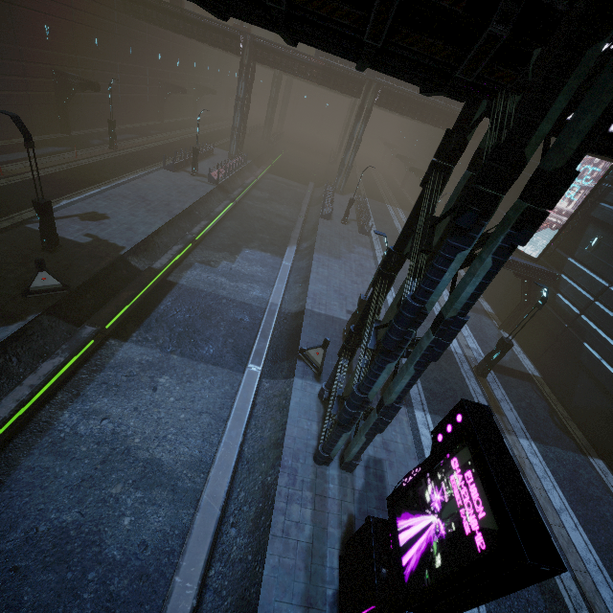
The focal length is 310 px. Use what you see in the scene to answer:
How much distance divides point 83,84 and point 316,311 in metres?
28.1

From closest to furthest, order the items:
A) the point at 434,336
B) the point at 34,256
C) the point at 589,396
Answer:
the point at 434,336 → the point at 34,256 → the point at 589,396

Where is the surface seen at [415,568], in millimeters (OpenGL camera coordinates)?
(1918, -4621, -5406)

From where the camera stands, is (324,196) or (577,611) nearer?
(577,611)

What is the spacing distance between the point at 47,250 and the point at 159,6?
3101 cm

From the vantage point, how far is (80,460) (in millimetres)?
9188

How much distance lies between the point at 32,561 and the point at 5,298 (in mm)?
9230

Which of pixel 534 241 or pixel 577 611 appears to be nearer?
pixel 577 611

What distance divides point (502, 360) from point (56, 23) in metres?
41.6

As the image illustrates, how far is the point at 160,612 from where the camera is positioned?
23.7 ft

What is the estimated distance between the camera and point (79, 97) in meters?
28.7

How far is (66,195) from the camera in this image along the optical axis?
1917 centimetres

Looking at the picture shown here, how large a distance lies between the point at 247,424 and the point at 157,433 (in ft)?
9.98

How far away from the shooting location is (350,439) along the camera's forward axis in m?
11.1

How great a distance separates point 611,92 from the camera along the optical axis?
4156 mm

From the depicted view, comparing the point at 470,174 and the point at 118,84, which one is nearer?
the point at 470,174

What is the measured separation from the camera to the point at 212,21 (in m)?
31.0

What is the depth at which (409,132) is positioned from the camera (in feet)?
211

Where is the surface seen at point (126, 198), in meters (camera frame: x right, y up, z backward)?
(-12.43, 7.46, -21.22)

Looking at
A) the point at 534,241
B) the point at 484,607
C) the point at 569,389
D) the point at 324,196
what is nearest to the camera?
the point at 484,607

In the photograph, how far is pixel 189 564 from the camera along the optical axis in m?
7.48

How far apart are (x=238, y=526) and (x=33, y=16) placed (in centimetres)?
3607

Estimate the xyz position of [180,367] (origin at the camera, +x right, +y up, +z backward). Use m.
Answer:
(-5.27, -2.54, -12.81)
